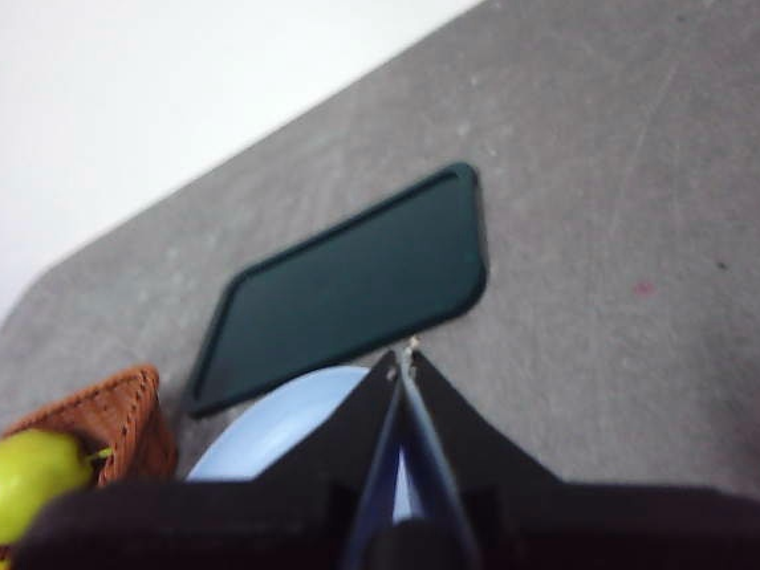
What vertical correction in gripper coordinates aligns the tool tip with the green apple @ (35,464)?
Down by 22.3 cm
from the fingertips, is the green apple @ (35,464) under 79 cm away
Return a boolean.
True
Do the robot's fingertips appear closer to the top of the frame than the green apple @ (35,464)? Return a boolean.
True
